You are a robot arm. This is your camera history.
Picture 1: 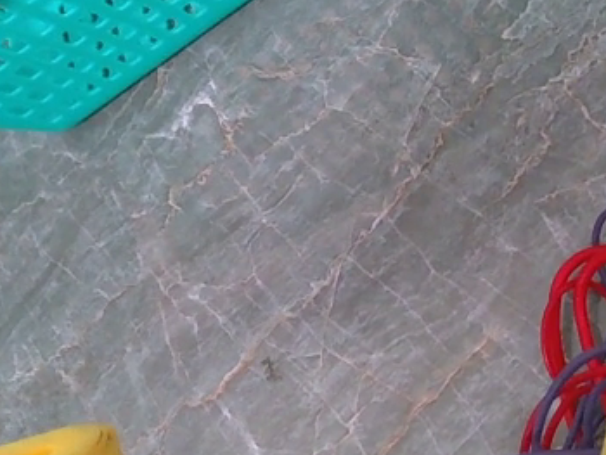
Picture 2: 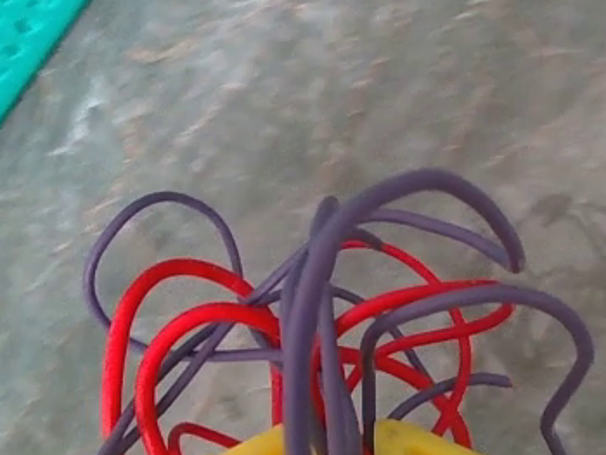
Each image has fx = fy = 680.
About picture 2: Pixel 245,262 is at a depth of 0.178 m.
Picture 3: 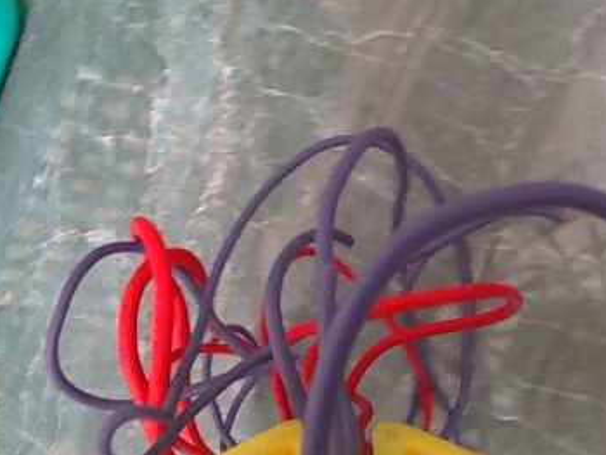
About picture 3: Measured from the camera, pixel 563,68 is 0.117 m away.
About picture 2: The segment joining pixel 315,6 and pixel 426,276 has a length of 0.071 m.
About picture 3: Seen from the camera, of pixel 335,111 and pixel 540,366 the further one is pixel 335,111.
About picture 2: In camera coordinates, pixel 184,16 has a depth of 0.189 m.
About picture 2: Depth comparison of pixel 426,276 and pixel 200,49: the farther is pixel 200,49.
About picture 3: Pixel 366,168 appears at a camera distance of 0.142 m.
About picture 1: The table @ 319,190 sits 0.214 m from the camera.
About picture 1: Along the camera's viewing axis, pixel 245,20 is 0.249 m out.
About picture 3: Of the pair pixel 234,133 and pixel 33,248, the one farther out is pixel 33,248.
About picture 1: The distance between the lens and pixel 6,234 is 0.295 m.
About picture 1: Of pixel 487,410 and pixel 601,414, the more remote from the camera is pixel 487,410.
